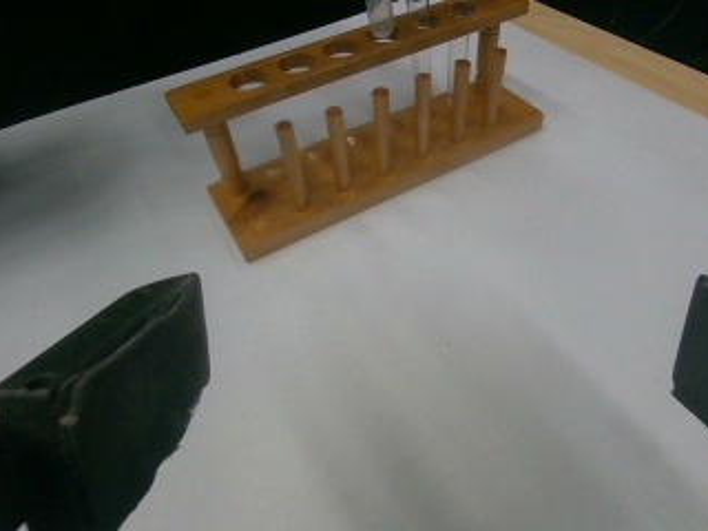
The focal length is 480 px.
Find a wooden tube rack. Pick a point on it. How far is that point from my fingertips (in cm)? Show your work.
Where the fingertips would meet: at (429, 293), depth ≈ 11.2 cm
Wooden tube rack: at (282, 200), depth ≈ 30.8 cm
Ahead = object depth - fingertip depth = 30.8 - 11.2 = 19.6 cm
Right of the fingertips ≈ -7.8 cm
Down from the fingertips ≈ -4.8 cm
Total distance = √(ahead² + right² + down²) = √(19.6² + (-7.8)² + (-4.8)²) = 21.6 cm
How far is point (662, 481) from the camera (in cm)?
20.3
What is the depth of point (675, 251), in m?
0.28
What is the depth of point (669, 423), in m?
0.22
